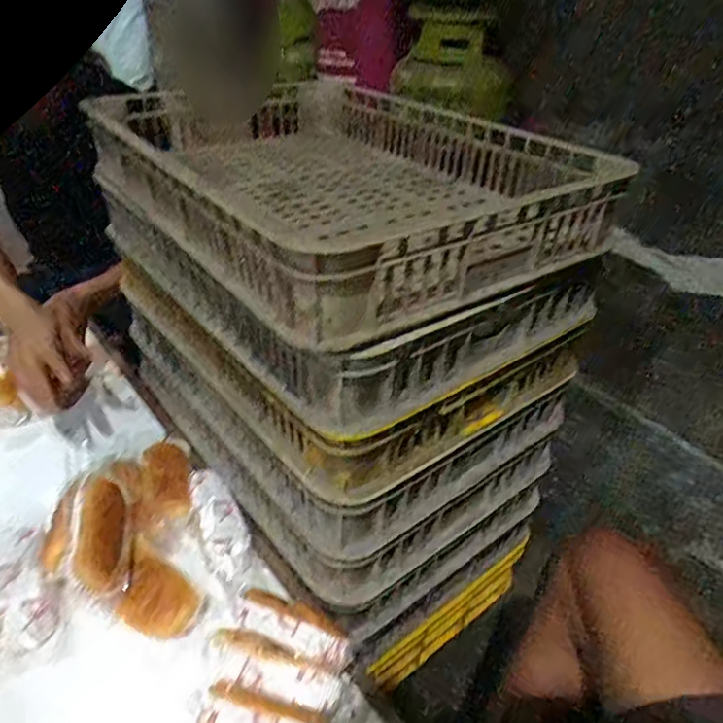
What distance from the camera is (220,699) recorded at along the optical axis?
53.6 cm

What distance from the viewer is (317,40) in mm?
1312

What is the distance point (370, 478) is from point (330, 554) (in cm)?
11.3

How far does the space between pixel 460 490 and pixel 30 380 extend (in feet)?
2.27

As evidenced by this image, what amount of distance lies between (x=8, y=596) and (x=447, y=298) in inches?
22.35

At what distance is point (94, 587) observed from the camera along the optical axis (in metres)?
0.62

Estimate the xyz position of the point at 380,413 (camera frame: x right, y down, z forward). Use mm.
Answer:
(17, 46, 513)

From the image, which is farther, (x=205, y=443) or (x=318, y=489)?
(x=205, y=443)

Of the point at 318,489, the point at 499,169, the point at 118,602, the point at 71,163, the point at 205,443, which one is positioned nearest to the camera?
the point at 318,489

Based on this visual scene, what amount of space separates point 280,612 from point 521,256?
1.442 ft

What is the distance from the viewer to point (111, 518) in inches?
26.73

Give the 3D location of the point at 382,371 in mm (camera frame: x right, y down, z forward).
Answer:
(18, 9, 486)

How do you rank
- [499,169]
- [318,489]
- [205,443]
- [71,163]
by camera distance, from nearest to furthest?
1. [318,489]
2. [499,169]
3. [205,443]
4. [71,163]

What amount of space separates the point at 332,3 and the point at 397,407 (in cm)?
109.8

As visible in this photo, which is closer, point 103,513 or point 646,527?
point 103,513

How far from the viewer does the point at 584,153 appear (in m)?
0.60

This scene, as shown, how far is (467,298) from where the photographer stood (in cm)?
51.4

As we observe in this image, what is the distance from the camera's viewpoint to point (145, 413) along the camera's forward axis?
3.123 feet

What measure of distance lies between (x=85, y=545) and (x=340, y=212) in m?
0.47

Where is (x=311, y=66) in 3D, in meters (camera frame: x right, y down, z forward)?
(-0.111, -0.657, 1.280)

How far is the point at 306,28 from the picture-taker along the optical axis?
48.85 inches

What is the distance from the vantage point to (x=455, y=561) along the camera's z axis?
0.79m

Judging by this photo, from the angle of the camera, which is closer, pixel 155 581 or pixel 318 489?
pixel 318 489
